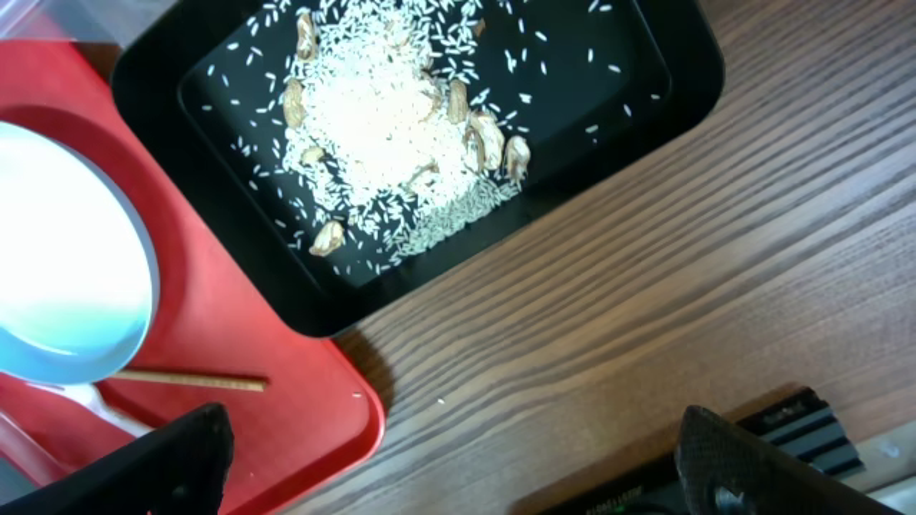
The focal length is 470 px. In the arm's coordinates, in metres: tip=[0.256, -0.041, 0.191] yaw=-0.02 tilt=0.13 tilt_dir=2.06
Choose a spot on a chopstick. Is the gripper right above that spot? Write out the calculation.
Chopstick: at (192, 379)
Where the gripper would land: (477, 213)
Gap right in the picture ≈ -0.208 m
Gap up in the picture ≈ -0.130 m
Picture right, in the arm's axes = (cos(yaw), sin(yaw)) = (cos(-0.02), sin(-0.02)) = (1.000, -0.020)
Picture up, in the arm's axes = (-sin(yaw), cos(yaw)) = (0.020, 1.000)
Move = gap right × picture right + gap up × picture up = -0.208 × (1.000, -0.020) + (-0.130) × (0.020, 1.000) = (-0.211, -0.126) m
Goal = tip + move = (0.256, -0.041) + (-0.211, -0.126) = (0.045, -0.167) m
Distance to move = √((-0.211)² + (-0.126)²) = 0.246 m
Lined up (within 0.02 m)? 0.246 ≥ 0.02, so no
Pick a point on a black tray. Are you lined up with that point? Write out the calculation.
Black tray: at (650, 36)
Where the gripper would land: (477, 213)
Gap right in the picture ≈ 0.091 m
Gap up in the picture ≈ 0.099 m
Picture right, in the arm's axes = (cos(yaw), sin(yaw)) = (cos(-0.02), sin(-0.02)) = (1.000, -0.020)
Picture up, in the arm's axes = (-sin(yaw), cos(yaw)) = (0.020, 1.000)
Move = gap right × picture right + gap up × picture up = 0.091 × (1.000, -0.020) + 0.099 × (0.020, 1.000) = (0.093, 0.097) m
Goal = tip + move = (0.256, -0.041) + (0.093, 0.097) = (0.349, 0.056) m
Distance to move = √(0.093² + 0.097²) = 0.134 m
Lined up (within 0.02 m)? 0.134 ≥ 0.02, so no
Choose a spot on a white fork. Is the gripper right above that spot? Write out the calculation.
White fork: at (83, 394)
Where the gripper would land: (477, 213)
Gap right in the picture ≈ -0.298 m
Gap up in the picture ≈ -0.147 m
Picture right, in the arm's axes = (cos(yaw), sin(yaw)) = (cos(-0.02), sin(-0.02)) = (1.000, -0.020)
Picture up, in the arm's axes = (-sin(yaw), cos(yaw)) = (0.020, 1.000)
Move = gap right × picture right + gap up × picture up = -0.298 × (1.000, -0.020) + (-0.147) × (0.020, 1.000) = (-0.301, -0.141) m
Goal = tip + move = (0.256, -0.041) + (-0.301, -0.141) = (-0.045, -0.182) m
Distance to move = √((-0.301)² + (-0.141)²) = 0.332 m
Lined up (within 0.02 m)? 0.332 ≥ 0.02, so no
